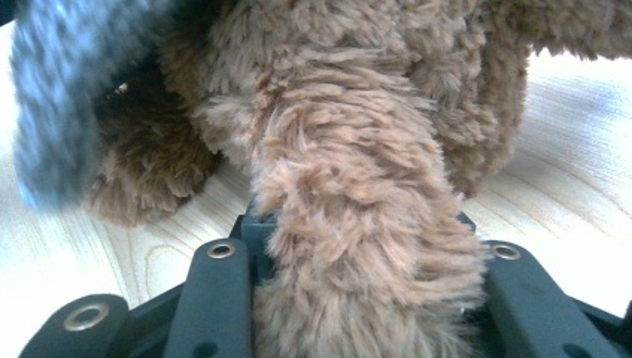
Range to the surface at x=188, y=215? Tell me briefly. Somewhere near 15.0 centimetres.
Range to the surface at x=629, y=272? Tell me briefly. Somewhere near 10.2 centimetres.
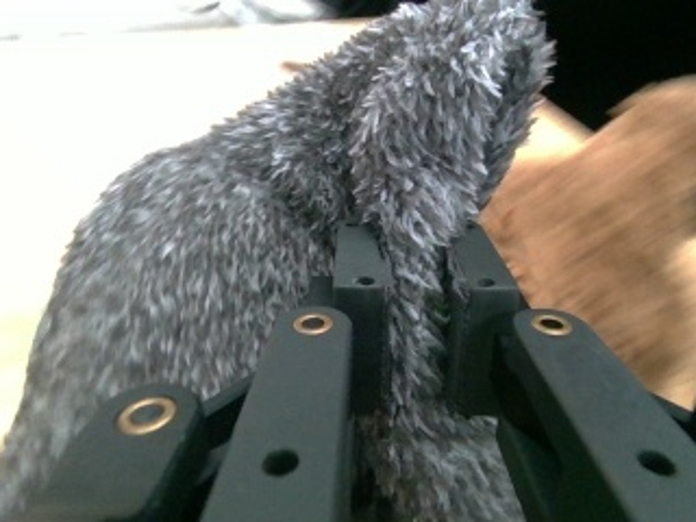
Range to the surface at x=38, y=203? Tell me briefly. Somewhere near 28.2 centimetres.
Range to the surface at x=392, y=338? Tell me briefly. Somewhere near 9.2 centimetres.
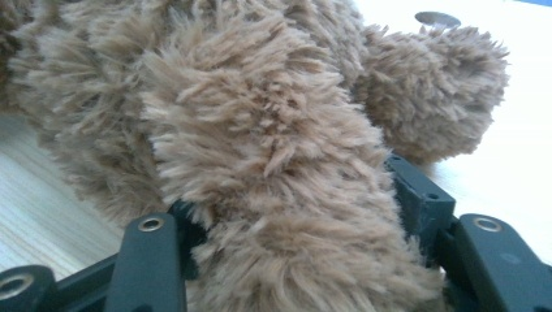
Range to the surface at x=34, y=235? Tell me briefly. Somewhere near 13.8 centimetres.
Range to the surface at x=354, y=212? Tell me briefly. Somewhere near 6.5 centimetres.
